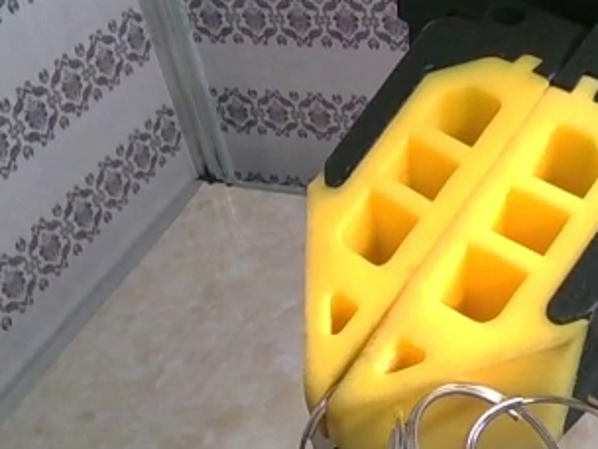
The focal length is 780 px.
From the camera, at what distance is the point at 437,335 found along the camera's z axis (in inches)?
4.28

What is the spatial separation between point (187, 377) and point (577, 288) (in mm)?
713

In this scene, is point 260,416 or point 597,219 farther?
point 260,416

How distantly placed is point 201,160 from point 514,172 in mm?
1008

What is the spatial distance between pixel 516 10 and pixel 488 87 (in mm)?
21

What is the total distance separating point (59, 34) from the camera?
866 mm

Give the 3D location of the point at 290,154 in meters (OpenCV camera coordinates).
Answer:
(-0.010, -0.095, 1.063)

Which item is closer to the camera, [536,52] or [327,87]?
[536,52]

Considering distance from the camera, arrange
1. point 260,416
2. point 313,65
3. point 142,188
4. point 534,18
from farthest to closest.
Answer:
point 142,188 > point 313,65 > point 260,416 > point 534,18

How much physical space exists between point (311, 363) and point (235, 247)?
0.829 meters

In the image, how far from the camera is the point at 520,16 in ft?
0.440

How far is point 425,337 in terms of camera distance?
0.109 meters

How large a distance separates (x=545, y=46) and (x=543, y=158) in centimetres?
2.1

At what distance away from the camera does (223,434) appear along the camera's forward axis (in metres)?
0.722

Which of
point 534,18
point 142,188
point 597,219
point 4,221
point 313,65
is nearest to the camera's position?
point 597,219

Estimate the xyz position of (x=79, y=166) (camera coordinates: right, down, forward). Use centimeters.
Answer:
(-24.6, -6.6, 91.4)

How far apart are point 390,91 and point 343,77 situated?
83.1 cm

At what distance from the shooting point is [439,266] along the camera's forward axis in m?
0.113

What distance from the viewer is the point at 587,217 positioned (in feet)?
0.352

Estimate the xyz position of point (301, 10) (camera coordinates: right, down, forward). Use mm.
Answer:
(5, -249, 911)

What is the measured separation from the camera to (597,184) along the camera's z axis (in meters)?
0.109

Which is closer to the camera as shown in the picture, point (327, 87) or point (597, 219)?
point (597, 219)

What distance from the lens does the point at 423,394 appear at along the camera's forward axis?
109 mm
